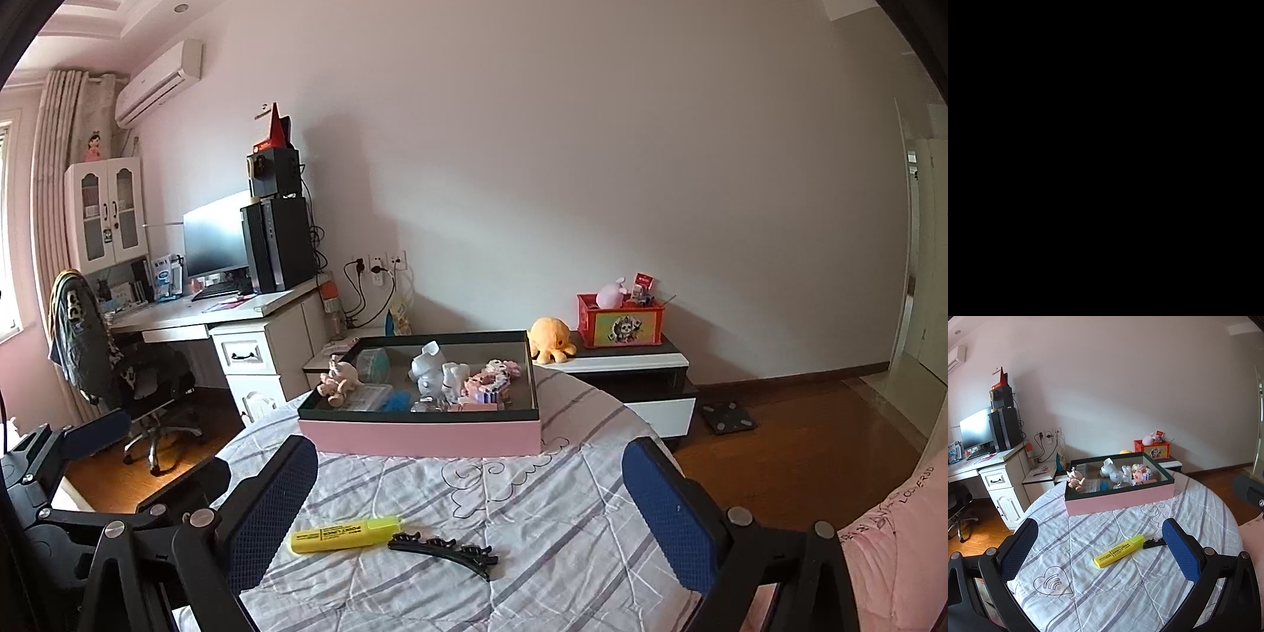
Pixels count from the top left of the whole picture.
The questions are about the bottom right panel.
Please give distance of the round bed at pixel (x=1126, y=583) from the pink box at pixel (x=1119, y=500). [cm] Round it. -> 19 cm or so.
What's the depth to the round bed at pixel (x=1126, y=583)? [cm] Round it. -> Its depth is about 18 cm.
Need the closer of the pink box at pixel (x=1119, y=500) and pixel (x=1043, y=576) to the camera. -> That would be pixel (x=1043, y=576).
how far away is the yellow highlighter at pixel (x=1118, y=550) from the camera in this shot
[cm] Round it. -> Approximately 23 cm.
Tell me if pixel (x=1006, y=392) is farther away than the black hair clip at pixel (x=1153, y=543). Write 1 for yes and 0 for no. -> 1
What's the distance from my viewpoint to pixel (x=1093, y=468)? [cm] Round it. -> 54 cm from the camera.
